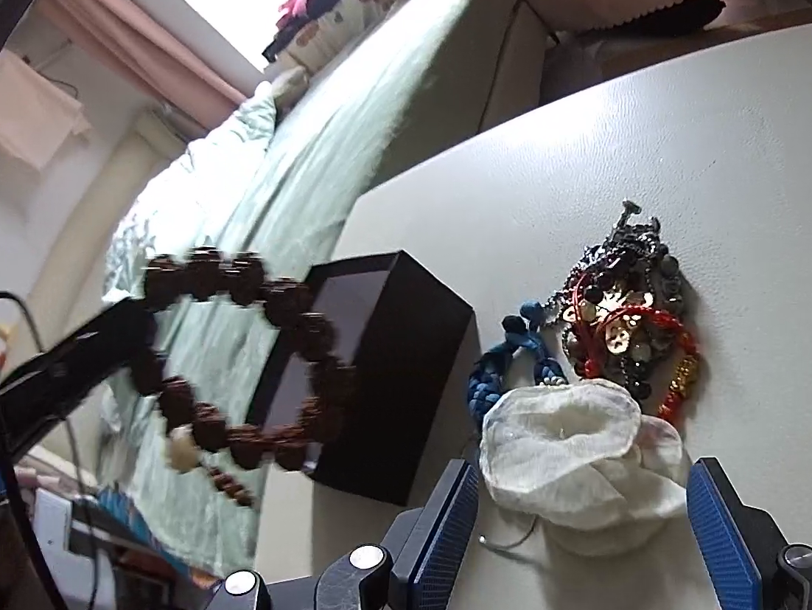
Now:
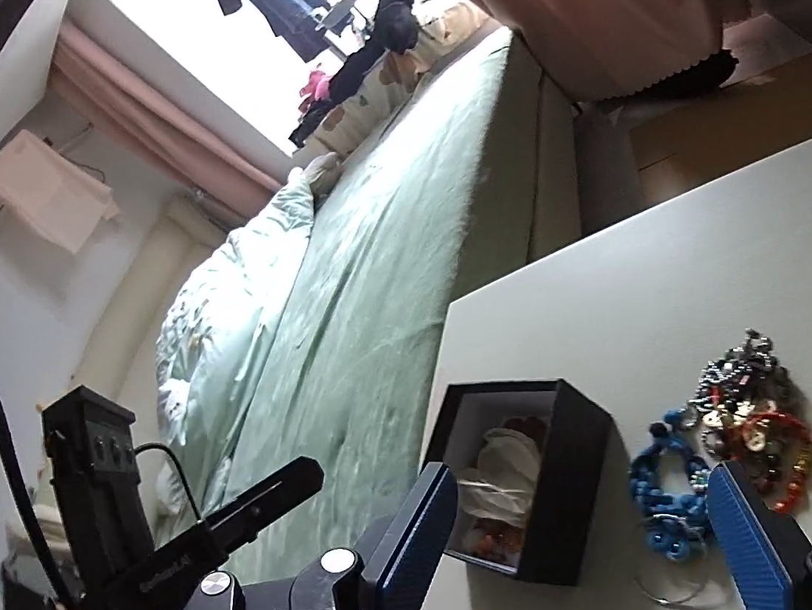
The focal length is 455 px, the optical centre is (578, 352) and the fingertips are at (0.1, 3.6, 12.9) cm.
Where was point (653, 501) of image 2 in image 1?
[486, 407]
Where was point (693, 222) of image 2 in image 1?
[602, 109]
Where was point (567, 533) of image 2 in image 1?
[394, 437]
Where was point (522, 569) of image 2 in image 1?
[324, 467]
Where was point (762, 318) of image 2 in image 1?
[655, 202]
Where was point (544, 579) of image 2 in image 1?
[360, 489]
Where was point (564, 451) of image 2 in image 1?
[393, 334]
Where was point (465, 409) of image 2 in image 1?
[325, 294]
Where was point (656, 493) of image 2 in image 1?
[493, 398]
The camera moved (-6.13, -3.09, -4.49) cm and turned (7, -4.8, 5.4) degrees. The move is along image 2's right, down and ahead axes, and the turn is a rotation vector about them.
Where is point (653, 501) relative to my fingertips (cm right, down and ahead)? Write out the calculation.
Same point in image 1: (486, 407)
Lens distortion: small
With the camera's turn undone = (486, 407) rotated by (-7, 4.8, -5.4) degrees = (532, 470)
Disparity in x = 532 − 653 = -121 px
Pixels from centre = 532 − 578 = -46 px
Depth = (focal length × move right − pixels from centre × move ahead) ÷ disparity = (455 × (-6.13) − (-46) × (-4.49)) ÷ (-121) = (-2789.15 − 206.54) ÷ (-121) = -2995.69 ÷ (-121) = 24.8 cm
Right of the camera ≈ 4.2 cm
Down from the camera ≈ 8.5 cm
Offset = (right, down, depth) − fingertips = (4.2, 8.5, 24.8) − (0.1, 3.6, 12.9) = (4.1, 4.9, 11.9) cm
Between the fingers? no
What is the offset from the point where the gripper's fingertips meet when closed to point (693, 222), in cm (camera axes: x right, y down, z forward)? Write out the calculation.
Same point in image 1: (602, 109)
Lens distortion: too large to triangulate
Estimated depth ≈ 33.6 cm
Right of the camera ≈ 8.9 cm
Down from the camera ≈ -10.1 cm
Offset = (right, down, depth) − fingertips = (8.9, -10.1, 33.6) − (0.1, 3.6, 12.9) = (8.8, -13.7, 20.7) cm
Between the fingers? no
